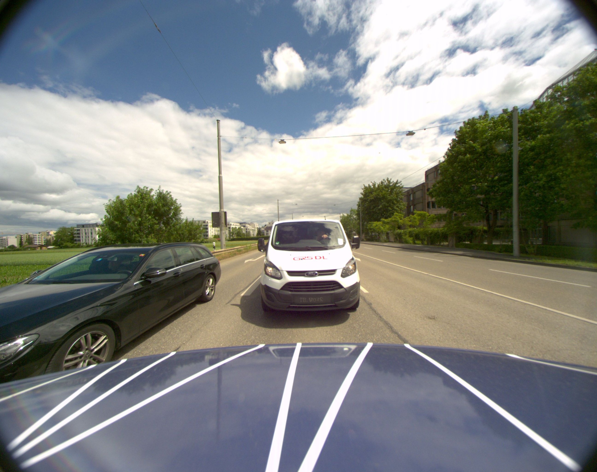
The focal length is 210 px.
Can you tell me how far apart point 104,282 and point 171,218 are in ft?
20.2

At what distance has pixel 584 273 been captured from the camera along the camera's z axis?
839 centimetres

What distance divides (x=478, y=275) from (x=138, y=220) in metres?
13.3

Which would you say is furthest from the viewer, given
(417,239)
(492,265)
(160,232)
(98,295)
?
(417,239)

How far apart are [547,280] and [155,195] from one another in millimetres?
14856

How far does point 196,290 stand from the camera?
4.42m

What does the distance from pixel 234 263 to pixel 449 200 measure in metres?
19.8

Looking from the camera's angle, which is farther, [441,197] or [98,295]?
[441,197]

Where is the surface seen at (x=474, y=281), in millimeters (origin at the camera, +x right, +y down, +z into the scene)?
(6075, 1481, 7295)

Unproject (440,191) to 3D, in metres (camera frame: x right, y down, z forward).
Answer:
(14.07, -4.69, 20.87)

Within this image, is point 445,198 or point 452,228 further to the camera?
point 452,228

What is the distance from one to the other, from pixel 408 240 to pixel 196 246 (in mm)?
28268

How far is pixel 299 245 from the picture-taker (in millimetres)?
5594

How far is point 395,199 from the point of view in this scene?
46668mm

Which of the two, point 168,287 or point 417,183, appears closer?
point 168,287

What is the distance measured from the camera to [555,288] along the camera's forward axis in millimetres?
6190

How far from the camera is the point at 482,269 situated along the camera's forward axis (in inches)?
375

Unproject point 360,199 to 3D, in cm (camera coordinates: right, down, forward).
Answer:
(1565, -1007, 5390)

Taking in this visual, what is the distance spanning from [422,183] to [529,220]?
123 ft

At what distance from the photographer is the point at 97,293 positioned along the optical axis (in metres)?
2.91

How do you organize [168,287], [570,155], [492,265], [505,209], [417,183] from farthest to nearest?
[417,183], [505,209], [570,155], [492,265], [168,287]

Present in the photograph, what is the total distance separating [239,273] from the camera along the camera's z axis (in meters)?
9.74

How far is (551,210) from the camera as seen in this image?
40.1 feet
